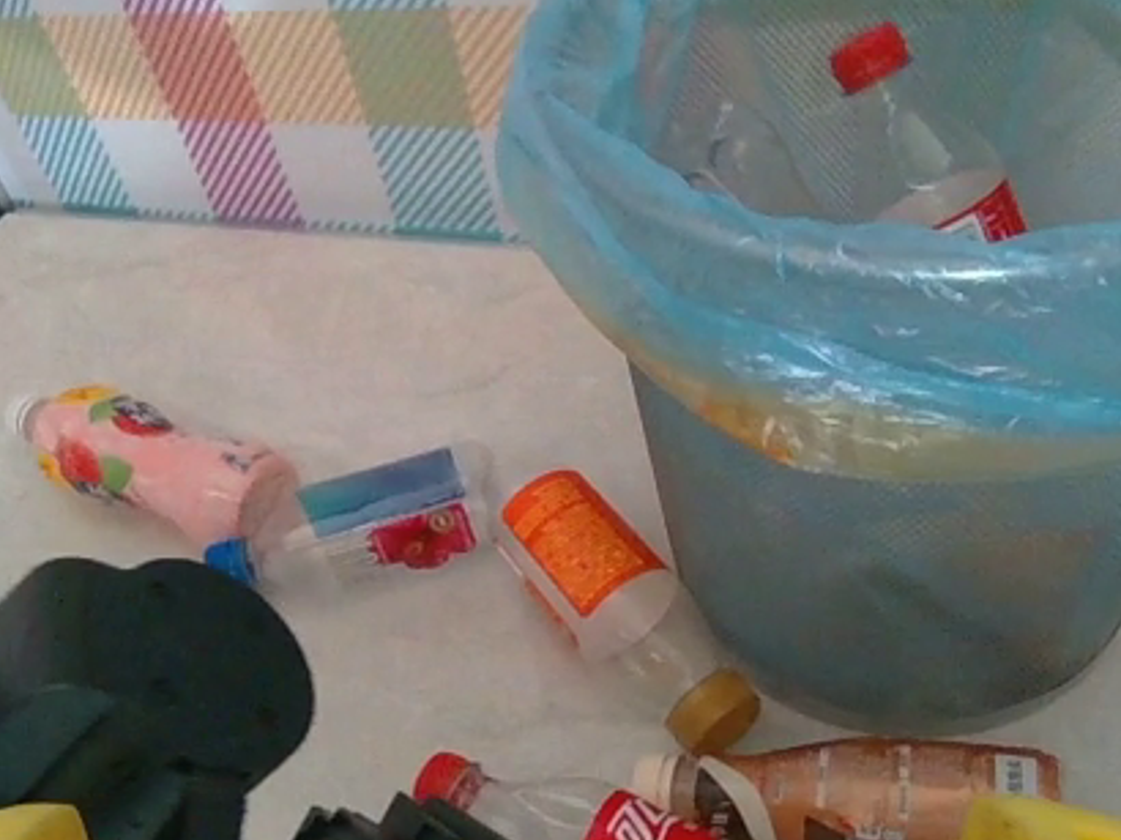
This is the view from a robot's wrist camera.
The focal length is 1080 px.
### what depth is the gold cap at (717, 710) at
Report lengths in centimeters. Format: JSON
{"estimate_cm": 45.7}

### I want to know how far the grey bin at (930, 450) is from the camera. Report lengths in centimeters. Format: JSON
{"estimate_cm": 29.9}

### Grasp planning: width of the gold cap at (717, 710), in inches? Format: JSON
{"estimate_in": 1.6}

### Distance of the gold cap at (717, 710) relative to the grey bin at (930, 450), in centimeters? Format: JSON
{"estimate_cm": 19.5}

